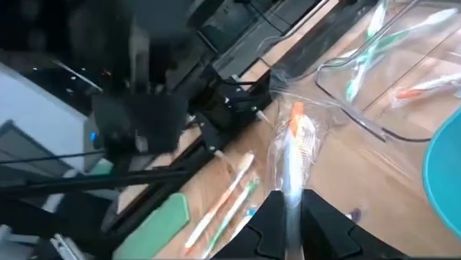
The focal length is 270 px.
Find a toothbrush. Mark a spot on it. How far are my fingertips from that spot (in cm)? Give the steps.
Where the fingertips would meet: pixel (295, 199), depth ≈ 10.9 cm
Toothbrush: pixel (247, 160), depth ≈ 46.1 cm
Forward = object depth − fingertip depth = 46.1 − 10.9 = 35.2 cm
Right of the fingertips ≈ -4.6 cm
Down from the fingertips ≈ -0.6 cm
Straight-line distance = √(forward² + right² + down²) = √(35.2² + (-4.6)² + (-0.6)²) = 35.5 cm
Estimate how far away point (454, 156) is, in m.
0.162
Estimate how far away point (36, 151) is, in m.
1.383
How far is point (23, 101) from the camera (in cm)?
261.3
